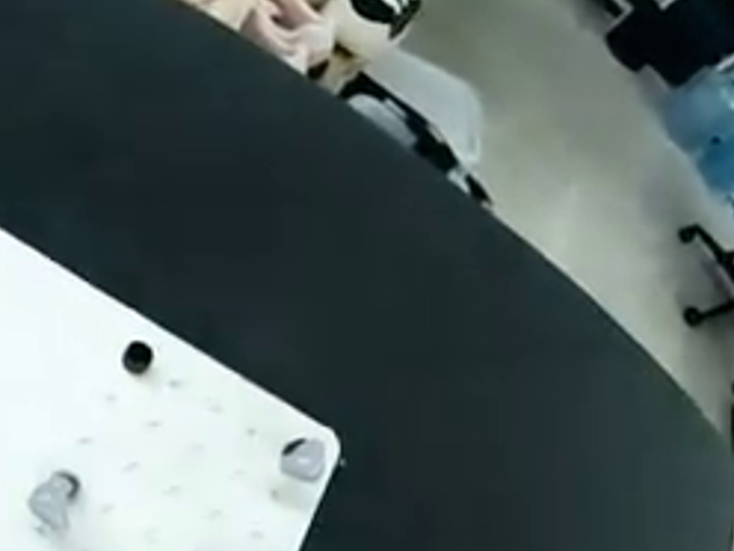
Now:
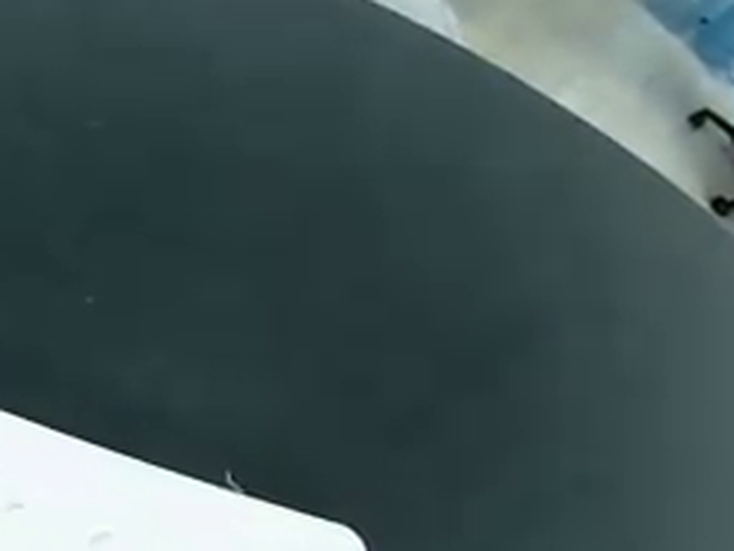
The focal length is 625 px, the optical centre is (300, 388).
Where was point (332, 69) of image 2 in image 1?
[366, 187]
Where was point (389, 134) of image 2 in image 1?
[391, 233]
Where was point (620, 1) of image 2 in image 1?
[638, 112]
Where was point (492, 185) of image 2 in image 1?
[446, 272]
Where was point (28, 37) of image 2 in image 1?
[197, 130]
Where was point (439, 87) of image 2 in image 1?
[428, 206]
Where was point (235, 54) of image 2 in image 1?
[312, 169]
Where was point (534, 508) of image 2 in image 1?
[435, 455]
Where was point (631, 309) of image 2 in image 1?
[523, 361]
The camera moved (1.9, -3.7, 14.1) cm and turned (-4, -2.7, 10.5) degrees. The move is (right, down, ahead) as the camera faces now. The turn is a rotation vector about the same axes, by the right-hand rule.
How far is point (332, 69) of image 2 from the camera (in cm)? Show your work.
Match in image 1: (366, 187)
Lens distortion: too large to triangulate
Estimated depth ≈ 19.3 cm
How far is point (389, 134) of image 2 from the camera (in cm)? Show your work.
Match in image 1: (391, 233)
Lens distortion: too large to triangulate
Estimated depth ≈ 19.2 cm
